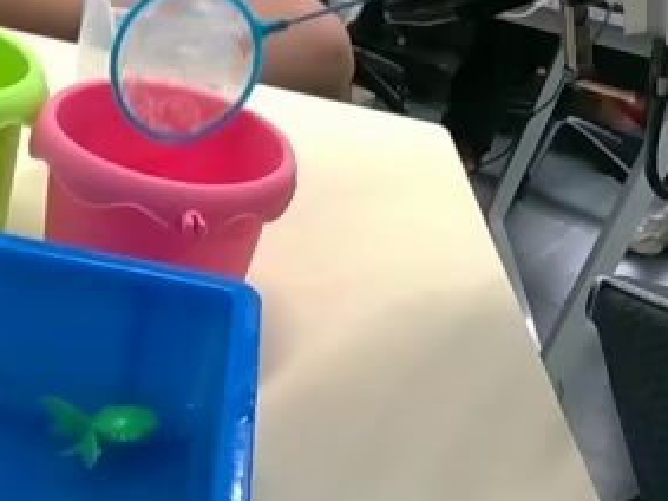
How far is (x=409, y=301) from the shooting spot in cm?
51.7

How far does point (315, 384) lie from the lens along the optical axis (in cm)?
42.7

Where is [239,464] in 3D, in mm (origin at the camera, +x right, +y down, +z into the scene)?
(-27, 60, 258)

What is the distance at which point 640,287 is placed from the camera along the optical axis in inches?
3.64

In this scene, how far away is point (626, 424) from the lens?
0.095 m

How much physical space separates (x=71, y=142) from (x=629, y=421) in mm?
332

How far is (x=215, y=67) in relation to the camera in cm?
44.4

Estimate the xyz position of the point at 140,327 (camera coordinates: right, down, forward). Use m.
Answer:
(-0.071, 0.028, 0.333)

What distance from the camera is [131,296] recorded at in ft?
1.083

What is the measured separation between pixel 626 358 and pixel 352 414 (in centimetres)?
32.7

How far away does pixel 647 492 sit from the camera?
90 millimetres

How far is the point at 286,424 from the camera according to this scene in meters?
0.395

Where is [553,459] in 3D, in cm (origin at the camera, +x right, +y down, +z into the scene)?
(9.7, 9.4, 42.5)

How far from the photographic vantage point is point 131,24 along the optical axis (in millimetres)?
416

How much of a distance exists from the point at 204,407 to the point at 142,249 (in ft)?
0.279
